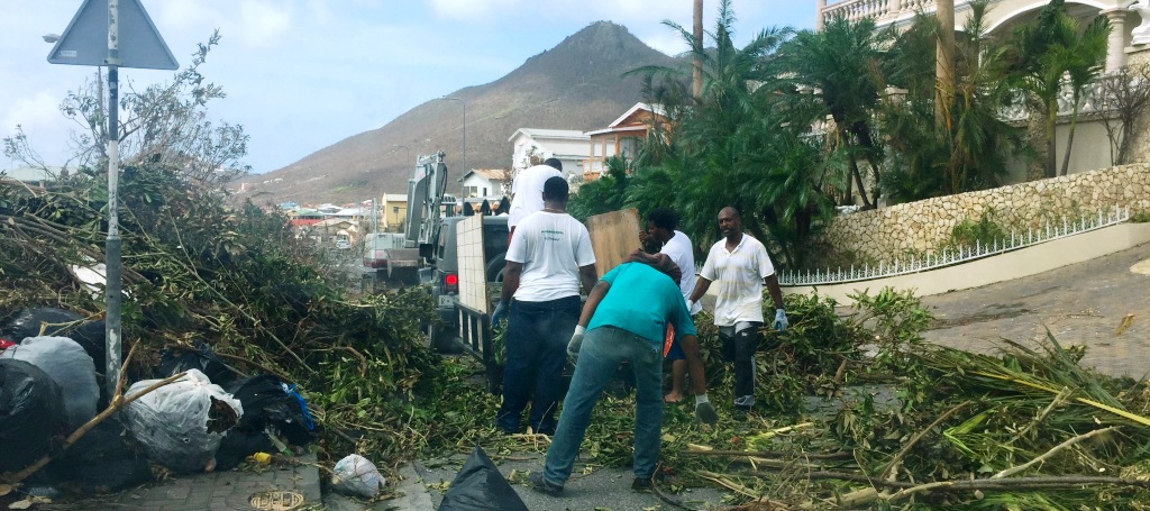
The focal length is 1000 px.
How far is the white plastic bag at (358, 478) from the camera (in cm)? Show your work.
Edge pixels: (330, 480), (385, 480)
Real size ~ 31.2 cm
Size in pixels = 385 - 330 = 55 px
Distance from the camera = focal length * real size / size in pixels = 1000 * 31.2 / 55 = 567.3 cm
